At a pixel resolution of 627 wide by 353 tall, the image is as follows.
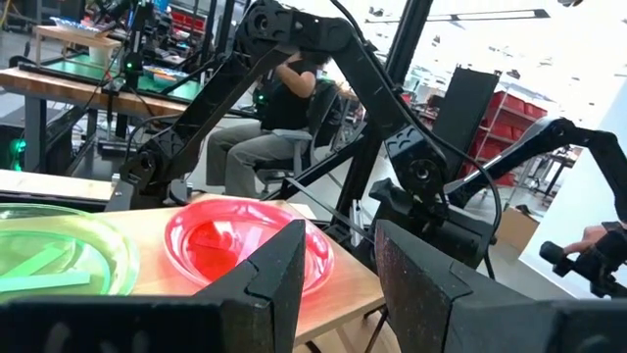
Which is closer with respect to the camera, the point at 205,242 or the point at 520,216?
the point at 205,242

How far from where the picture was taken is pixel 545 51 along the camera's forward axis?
353.5 cm

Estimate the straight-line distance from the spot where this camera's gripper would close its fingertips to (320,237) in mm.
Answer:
242

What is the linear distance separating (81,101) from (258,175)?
37.33 inches

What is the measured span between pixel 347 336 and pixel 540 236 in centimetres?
306.3

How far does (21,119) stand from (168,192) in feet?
5.612

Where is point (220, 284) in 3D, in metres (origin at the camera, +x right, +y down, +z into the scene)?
(-0.019, 0.021, 0.062)

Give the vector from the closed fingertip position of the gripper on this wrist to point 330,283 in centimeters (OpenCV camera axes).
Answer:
(0.4, 7.9, 18.8)

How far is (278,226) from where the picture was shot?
0.357m

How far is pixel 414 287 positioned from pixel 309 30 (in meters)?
0.365

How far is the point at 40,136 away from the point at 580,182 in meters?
3.569

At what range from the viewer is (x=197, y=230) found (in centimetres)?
30.0

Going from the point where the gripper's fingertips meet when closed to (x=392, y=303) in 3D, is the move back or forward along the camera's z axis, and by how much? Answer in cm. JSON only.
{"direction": "back", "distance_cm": 2.2}

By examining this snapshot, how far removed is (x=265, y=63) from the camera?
1.359ft

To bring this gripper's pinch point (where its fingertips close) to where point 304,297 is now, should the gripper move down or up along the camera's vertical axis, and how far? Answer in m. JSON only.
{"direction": "down", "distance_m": 0.080}

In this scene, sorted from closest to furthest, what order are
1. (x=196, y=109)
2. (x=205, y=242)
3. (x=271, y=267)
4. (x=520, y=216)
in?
(x=271, y=267)
(x=205, y=242)
(x=196, y=109)
(x=520, y=216)

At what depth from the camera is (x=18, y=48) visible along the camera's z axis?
4.264 m

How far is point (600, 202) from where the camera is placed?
7.951 feet

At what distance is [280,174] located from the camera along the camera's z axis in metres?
2.034

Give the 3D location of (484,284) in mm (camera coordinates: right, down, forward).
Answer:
(34, 21, 62)

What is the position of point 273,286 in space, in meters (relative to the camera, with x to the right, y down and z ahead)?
(-0.008, 0.021, 0.061)

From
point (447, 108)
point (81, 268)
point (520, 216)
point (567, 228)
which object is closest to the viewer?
point (81, 268)

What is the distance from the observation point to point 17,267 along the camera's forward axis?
21.0 cm

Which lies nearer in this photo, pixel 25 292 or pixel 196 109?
pixel 25 292

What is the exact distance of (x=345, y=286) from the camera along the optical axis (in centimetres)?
29.9

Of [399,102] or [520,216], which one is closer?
[399,102]

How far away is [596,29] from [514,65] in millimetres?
749
